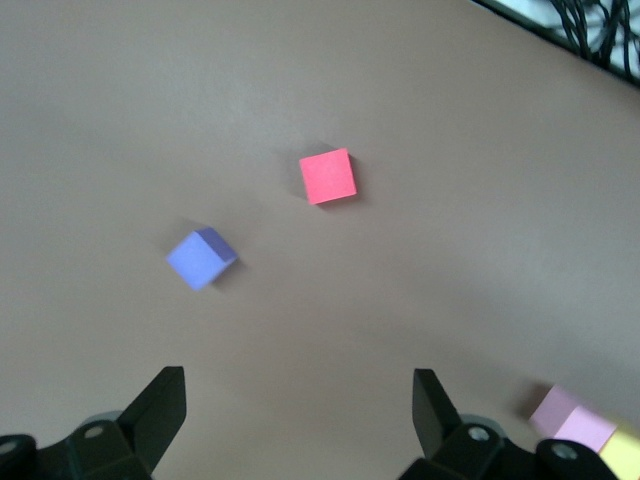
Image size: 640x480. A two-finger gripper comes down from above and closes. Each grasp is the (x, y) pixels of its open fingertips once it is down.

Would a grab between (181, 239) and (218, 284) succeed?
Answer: Yes

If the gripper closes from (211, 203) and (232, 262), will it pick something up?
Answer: No

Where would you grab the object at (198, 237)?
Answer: [[188, 230], [221, 282]]

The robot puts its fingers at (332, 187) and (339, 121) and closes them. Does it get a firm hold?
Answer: No

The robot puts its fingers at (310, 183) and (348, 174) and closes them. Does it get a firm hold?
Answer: No

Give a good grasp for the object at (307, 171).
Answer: [[299, 185], [359, 170]]

